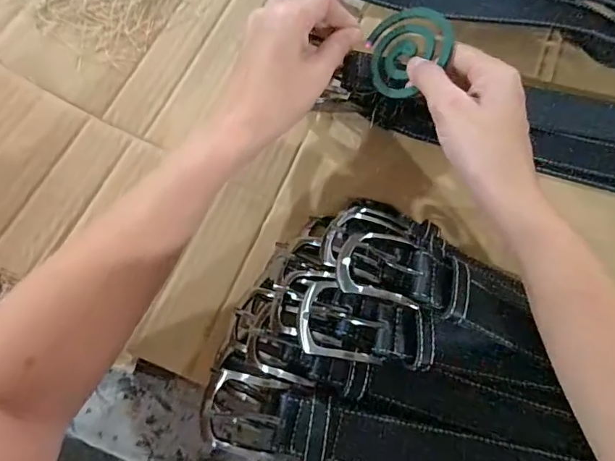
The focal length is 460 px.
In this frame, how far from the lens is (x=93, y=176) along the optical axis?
374 millimetres

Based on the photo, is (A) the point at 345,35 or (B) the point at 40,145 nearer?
(A) the point at 345,35

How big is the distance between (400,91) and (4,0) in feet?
1.104

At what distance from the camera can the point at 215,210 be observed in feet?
1.258

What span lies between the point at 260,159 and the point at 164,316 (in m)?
0.149

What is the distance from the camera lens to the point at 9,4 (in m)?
0.377

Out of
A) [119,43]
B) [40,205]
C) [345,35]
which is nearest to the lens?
[345,35]

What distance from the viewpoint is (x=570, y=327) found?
0.260m

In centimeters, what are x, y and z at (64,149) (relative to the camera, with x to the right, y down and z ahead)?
(-19.3, -6.7, 37.2)

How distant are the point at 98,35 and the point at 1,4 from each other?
0.076 m

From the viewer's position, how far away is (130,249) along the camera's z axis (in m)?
0.273

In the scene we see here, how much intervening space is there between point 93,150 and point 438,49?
11.13 inches

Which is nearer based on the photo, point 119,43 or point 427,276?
point 427,276

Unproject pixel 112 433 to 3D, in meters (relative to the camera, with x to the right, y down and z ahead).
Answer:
(-0.138, 0.143, 0.352)

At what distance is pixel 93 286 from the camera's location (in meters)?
0.266

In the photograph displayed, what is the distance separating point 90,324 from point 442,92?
0.252 metres

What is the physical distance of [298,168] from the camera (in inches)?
15.82

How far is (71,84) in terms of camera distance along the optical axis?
38.1 centimetres

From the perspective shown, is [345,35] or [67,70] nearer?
[345,35]

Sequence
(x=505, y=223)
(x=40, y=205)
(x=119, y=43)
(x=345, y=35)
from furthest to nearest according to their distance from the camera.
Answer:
(x=119, y=43), (x=40, y=205), (x=345, y=35), (x=505, y=223)

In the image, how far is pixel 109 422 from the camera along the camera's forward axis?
0.353 metres

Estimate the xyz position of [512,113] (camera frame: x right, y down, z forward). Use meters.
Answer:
(0.128, -0.074, 0.275)

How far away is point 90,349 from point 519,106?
0.295 metres
